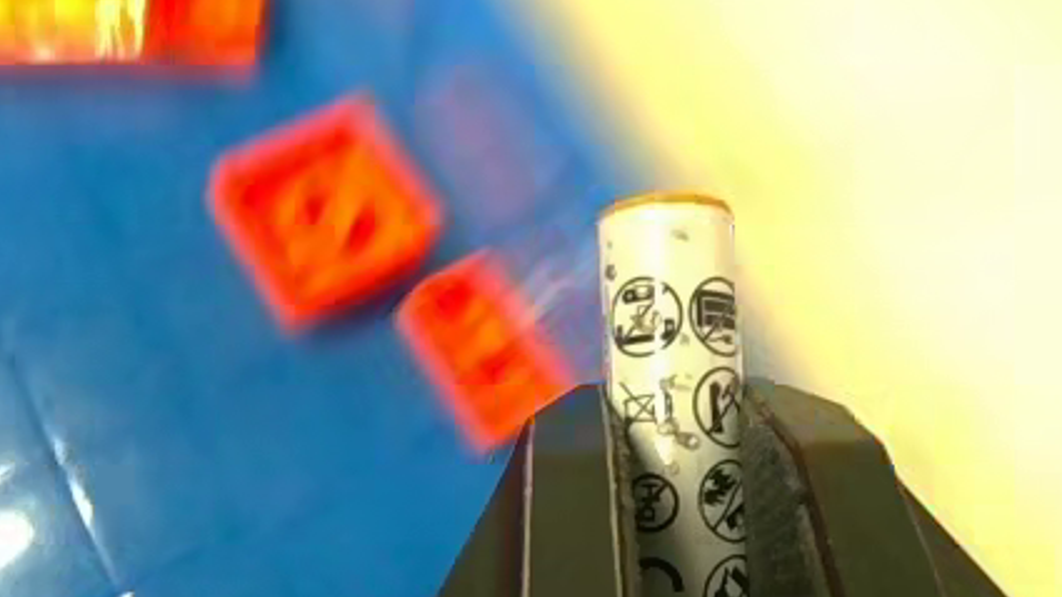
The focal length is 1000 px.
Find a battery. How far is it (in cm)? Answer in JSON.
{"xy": [675, 375], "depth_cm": 9.5}
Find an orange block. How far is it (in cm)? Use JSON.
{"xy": [466, 320], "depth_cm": 19.5}
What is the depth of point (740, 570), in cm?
9.1
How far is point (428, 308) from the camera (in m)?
0.195
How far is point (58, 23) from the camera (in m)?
0.196
